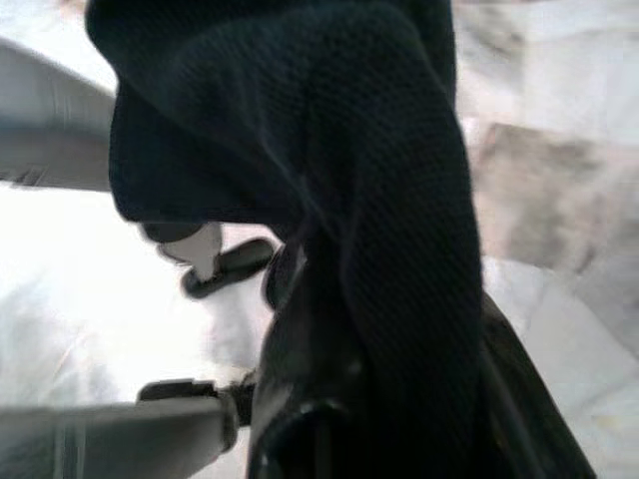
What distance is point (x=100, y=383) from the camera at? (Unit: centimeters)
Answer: Roughly 70.6 cm
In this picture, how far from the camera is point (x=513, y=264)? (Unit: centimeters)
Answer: Roughly 76.6 cm
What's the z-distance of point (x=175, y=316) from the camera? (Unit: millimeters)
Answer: Roughly 734 mm
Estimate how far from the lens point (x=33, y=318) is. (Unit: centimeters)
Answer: Roughly 74.8 cm
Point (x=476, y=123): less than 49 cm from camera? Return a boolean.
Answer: False
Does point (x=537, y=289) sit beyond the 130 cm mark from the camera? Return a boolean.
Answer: False
